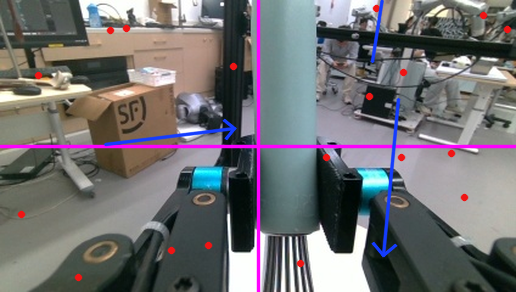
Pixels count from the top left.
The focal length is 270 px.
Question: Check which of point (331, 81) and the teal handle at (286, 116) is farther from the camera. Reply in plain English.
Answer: Point (331, 81) is more distant.

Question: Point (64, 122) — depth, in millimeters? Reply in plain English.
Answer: I'd say 2208 mm.

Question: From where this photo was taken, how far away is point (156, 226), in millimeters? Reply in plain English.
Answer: Roughly 66 mm from the viewpoint.

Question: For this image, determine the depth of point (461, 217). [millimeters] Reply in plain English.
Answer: Close to 1654 mm.

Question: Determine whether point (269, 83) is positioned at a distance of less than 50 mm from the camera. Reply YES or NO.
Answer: NO

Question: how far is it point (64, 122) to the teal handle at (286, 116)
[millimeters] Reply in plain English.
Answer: That's roughly 2698 mm.

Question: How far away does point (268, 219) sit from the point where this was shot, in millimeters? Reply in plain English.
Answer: The depth is 87 mm.

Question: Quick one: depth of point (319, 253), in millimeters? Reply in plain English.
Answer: Its depth is about 497 mm.

